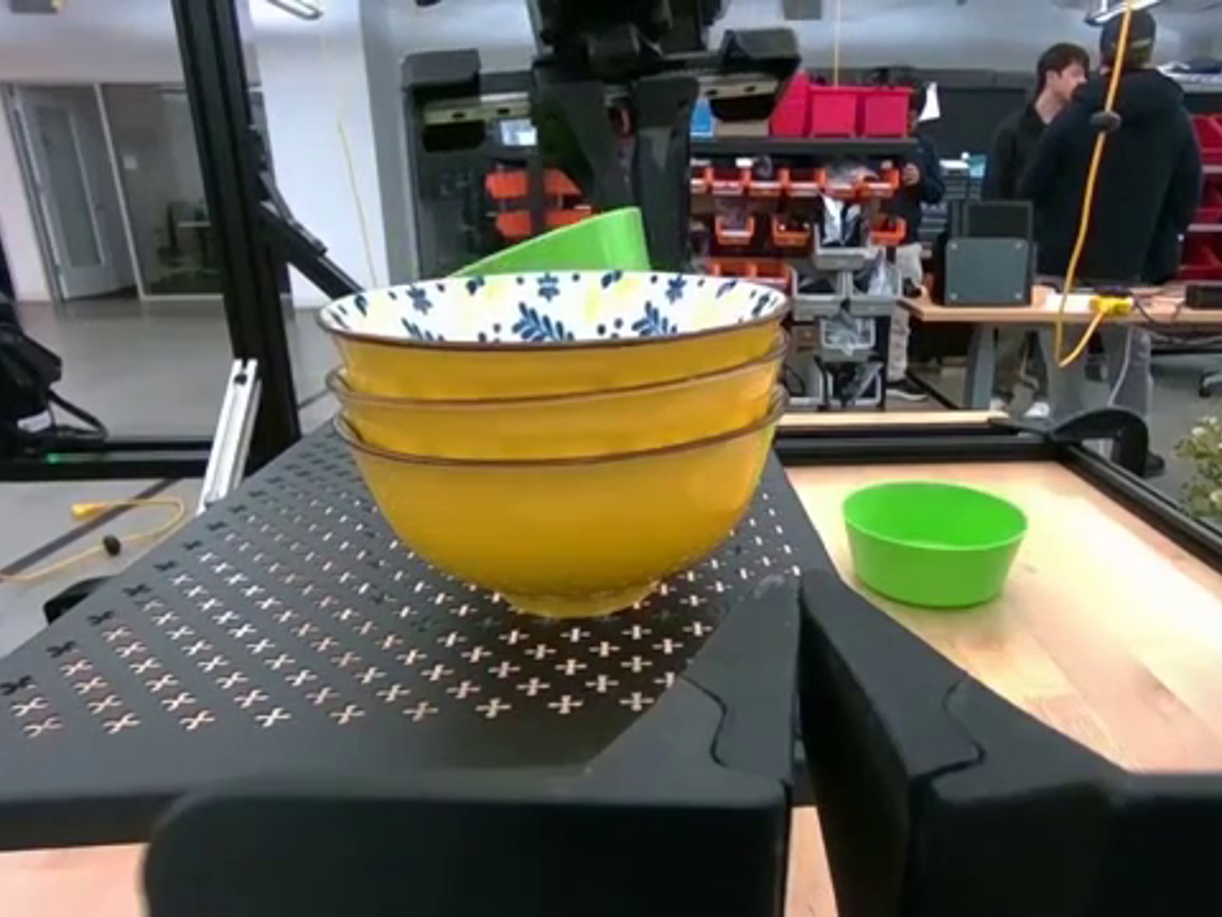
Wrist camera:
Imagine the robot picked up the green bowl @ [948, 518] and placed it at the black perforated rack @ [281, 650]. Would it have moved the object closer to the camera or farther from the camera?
Closer
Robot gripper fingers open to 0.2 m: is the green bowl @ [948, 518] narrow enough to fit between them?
Yes
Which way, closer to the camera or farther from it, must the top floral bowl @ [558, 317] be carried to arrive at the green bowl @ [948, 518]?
Farther
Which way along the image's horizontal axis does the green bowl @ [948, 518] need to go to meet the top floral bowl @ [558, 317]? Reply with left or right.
Left
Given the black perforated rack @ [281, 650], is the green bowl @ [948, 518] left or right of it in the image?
Right
